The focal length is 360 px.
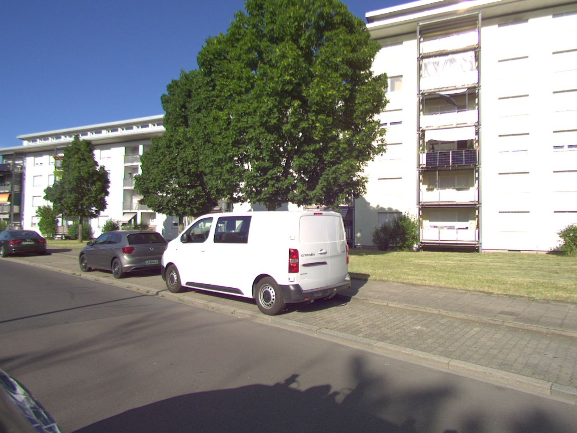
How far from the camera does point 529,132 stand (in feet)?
82.0

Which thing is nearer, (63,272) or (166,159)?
(63,272)

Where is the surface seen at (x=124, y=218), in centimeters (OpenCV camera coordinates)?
(-1929, 24, 4379)

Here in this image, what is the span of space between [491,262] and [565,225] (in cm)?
1469

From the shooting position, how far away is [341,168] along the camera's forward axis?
13.5 meters

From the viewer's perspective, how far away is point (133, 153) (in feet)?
151

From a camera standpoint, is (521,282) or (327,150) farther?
(327,150)

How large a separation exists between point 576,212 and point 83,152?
37511 millimetres

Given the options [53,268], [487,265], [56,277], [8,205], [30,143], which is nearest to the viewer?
[56,277]

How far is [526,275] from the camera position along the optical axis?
1014 centimetres

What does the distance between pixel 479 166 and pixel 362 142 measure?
14611 millimetres

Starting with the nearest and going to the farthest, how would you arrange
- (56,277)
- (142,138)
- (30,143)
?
1. (56,277)
2. (142,138)
3. (30,143)

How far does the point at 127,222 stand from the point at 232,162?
32.8 meters

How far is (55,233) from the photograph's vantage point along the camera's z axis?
141ft

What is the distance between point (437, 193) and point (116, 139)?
36.7 meters

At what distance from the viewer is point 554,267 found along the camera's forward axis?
12.7 metres

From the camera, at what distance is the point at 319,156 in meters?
14.2

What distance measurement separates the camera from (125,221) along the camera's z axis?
42.9m

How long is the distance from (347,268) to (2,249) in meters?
20.3

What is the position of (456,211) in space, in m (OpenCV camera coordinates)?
(13.01, -0.35, 27.17)

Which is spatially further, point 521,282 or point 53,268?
point 53,268

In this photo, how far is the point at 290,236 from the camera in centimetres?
616

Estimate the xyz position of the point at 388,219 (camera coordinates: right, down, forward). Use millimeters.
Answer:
(8282, 277, 29227)
